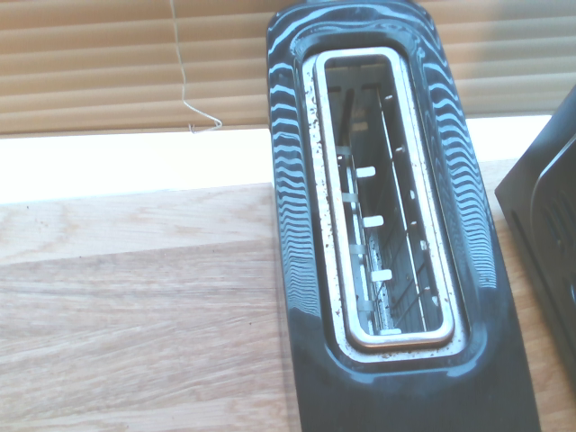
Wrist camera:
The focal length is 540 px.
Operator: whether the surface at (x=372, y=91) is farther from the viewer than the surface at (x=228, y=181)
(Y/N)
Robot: N
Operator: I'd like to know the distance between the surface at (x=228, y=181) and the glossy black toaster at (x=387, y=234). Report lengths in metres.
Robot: 0.168 m
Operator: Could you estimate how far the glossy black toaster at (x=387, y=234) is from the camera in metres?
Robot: 0.269 m
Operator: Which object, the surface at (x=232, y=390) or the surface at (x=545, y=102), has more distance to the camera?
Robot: the surface at (x=545, y=102)
